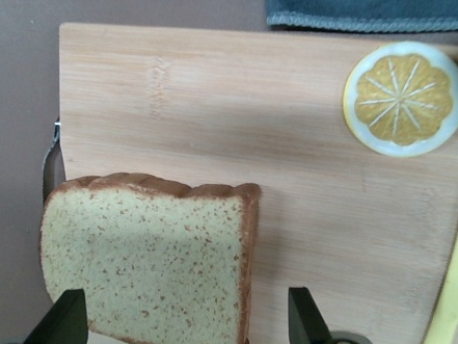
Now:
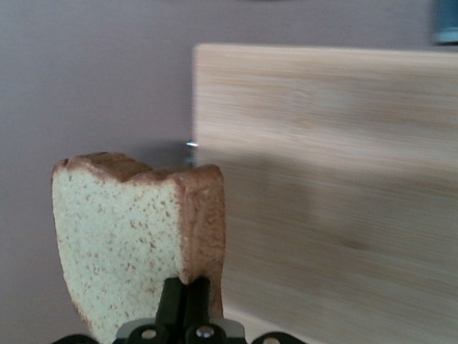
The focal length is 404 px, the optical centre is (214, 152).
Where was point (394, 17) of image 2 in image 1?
[234, 4]
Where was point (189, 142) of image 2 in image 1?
[57, 122]
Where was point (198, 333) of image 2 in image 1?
on the gripper
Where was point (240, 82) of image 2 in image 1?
[102, 60]
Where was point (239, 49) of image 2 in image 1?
[101, 28]
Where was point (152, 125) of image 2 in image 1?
[17, 106]
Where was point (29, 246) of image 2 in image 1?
out of view
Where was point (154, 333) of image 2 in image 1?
on the gripper
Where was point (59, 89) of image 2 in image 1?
out of view
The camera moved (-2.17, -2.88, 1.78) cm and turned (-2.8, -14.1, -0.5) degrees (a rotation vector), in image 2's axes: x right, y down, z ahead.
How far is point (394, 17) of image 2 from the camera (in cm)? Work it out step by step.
In image 1: (234, 4)
Lens distortion: small
Corrected for the turn = (234, 4) rotated by (2.8, 14.1, 0.5) degrees = (340, -26)
Parallax in x = 340 − 394 = -54 px
Pixels from centre = 340 − 214 = 126 px
Depth = (focal length × move right − pixels from centre × move ahead) / parallax = (404 × (-2.17) − 126 × 1.78) / (-54) = (-876.68 − 224.28) / (-54) = -1100.96 / (-54) = 20.4 cm
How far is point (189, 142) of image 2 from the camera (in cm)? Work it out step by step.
In image 1: (57, 122)
Lens distortion: small
Corrected for the turn = (57, 122) rotated by (2.8, 14.1, 0.5) degrees = (163, 104)
Parallax in y = 104 − 142 = -38 px
Pixels from centre = 104 − 152 = -48 px
Depth = (focal length × move down − pixels from centre × move ahead) / parallax = (404 × (-2.88) − (-48) × 1.78) / (-38) = (-1163.52 − (-85.44)) / (-38) = -1078.08 / (-38) = 28.4 cm
